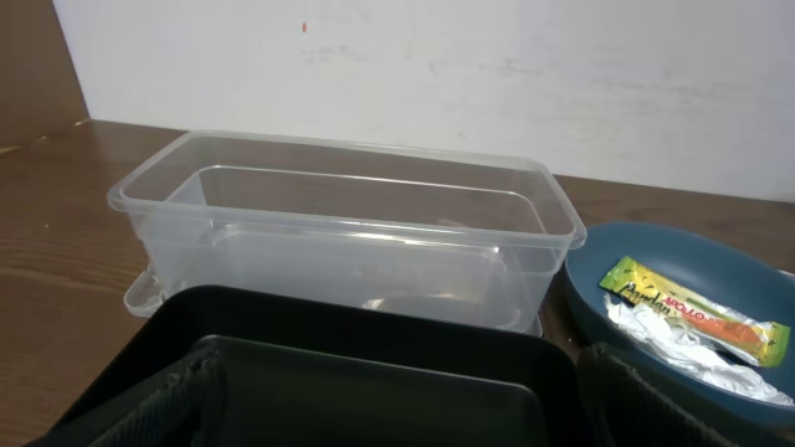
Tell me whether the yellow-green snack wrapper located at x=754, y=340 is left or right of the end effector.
right
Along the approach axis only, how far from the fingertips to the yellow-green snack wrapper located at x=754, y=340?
170 mm
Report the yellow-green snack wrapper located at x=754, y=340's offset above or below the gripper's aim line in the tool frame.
147 mm down
